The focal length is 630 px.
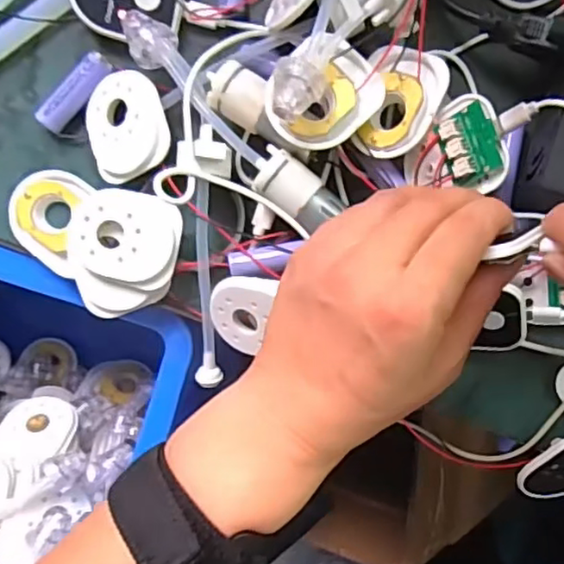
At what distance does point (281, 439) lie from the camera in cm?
23.0

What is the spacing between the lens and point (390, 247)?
0.218m

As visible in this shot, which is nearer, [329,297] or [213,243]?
[329,297]

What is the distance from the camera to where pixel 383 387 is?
0.215m

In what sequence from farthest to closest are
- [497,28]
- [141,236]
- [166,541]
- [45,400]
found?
[45,400], [141,236], [497,28], [166,541]

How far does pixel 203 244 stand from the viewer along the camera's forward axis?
1.159 feet

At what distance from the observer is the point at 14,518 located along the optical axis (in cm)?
42.8

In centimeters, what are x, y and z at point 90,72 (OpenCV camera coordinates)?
(-9.9, -11.1, 36.9)

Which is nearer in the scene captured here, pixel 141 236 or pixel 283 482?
pixel 283 482

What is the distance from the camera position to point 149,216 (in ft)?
1.155

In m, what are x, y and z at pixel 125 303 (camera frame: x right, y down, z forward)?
(-0.082, 0.013, 0.366)

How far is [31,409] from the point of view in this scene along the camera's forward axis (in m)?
0.480

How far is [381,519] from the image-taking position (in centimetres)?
57.9

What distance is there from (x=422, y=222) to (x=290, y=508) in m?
0.117

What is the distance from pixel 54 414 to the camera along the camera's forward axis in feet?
1.579

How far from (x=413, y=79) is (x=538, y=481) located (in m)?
0.227

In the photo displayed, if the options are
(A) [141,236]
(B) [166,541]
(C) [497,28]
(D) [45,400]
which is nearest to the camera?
(B) [166,541]

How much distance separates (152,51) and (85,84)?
0.046 metres

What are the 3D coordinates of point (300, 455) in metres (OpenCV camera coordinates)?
(0.008, 0.064, 0.231)

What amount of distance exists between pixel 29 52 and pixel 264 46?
0.441ft

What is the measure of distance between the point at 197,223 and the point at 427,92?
13.9cm

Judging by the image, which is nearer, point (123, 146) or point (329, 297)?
point (329, 297)

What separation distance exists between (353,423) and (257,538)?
5.5cm
